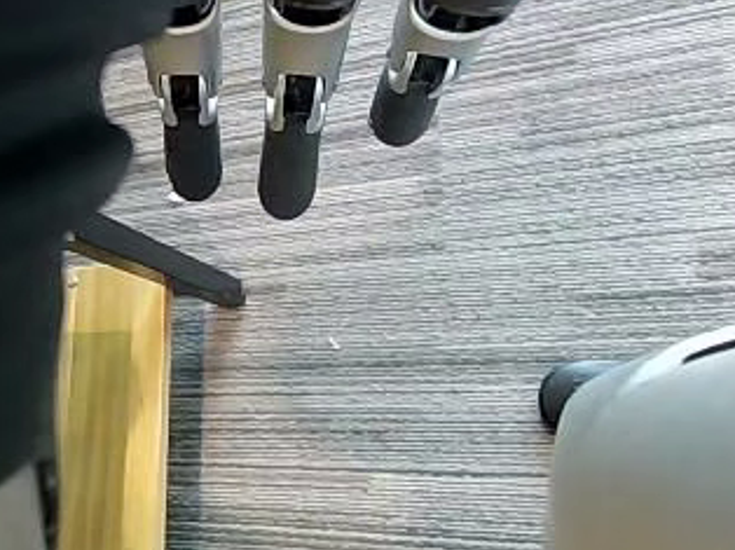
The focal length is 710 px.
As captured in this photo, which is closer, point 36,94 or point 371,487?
point 36,94

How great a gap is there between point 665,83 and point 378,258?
9.93 inches

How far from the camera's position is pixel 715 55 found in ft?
1.86

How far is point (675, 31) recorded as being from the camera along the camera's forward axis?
57.8 cm

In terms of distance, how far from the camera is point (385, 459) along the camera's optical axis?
0.58 metres

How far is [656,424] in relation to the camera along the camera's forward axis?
0.538 feet

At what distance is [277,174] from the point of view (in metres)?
0.17

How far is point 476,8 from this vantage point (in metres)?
0.11

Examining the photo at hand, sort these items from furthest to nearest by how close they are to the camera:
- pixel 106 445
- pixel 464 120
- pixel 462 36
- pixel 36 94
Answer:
pixel 464 120
pixel 106 445
pixel 462 36
pixel 36 94

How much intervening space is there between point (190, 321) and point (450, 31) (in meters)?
0.55

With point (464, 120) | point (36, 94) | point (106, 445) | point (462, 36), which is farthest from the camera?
point (464, 120)

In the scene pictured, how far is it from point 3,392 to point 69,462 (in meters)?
0.52

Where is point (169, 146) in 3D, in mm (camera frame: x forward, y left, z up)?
(146, 42, 28)

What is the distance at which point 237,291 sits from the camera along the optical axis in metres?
0.62

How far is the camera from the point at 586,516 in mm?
169

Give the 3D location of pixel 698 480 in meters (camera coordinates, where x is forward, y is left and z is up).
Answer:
(0.149, -0.060, -0.038)

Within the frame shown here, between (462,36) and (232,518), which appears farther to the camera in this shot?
(232,518)

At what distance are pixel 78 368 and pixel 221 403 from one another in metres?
0.14

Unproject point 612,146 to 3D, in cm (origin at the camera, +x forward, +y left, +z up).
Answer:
(57.7, -18.2, 9.9)

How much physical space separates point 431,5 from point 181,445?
57.4 cm

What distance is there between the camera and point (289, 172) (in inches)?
6.85

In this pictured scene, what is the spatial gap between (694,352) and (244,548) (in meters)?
0.48

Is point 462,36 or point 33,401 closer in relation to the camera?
point 33,401
